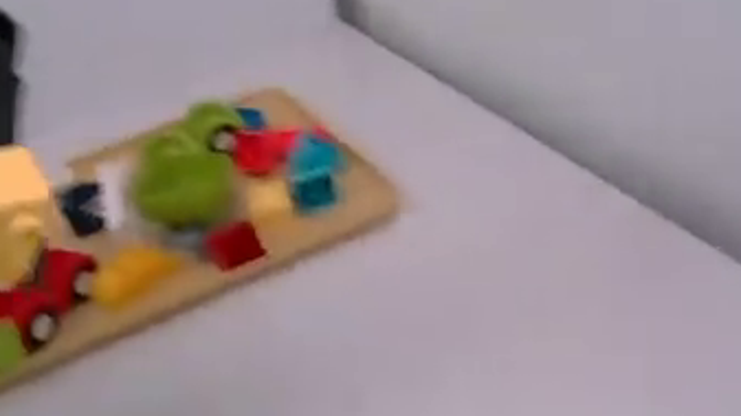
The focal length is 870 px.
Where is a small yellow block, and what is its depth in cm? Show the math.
Position in the image: (130, 271)
Edges: (93, 293), (170, 251)
Size in the image = √((170 - 93)² + (293 - 251)²) = 88 px
True size ≈ 6.3 cm
Distance from the camera = focal length · true size / size in the image = 870 · 6.3 / 88 = 62.3 cm
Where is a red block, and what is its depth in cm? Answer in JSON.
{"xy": [234, 245], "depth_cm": 62.1}
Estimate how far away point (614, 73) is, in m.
0.627
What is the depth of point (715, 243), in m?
0.593
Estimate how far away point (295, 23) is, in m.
0.972
